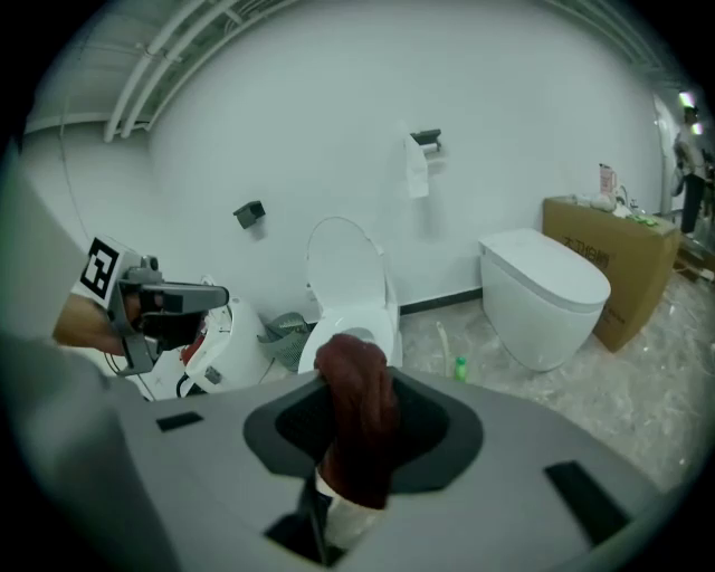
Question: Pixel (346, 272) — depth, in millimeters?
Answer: approximately 761 mm

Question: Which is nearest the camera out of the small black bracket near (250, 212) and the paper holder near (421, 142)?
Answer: the paper holder

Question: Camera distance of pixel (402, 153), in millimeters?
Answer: approximately 780 mm

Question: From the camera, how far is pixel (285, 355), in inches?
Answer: approximately 39.4 in

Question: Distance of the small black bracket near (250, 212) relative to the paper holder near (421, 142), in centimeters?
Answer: approximately 107.4 cm

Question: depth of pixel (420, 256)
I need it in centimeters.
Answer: approximately 105.3 cm

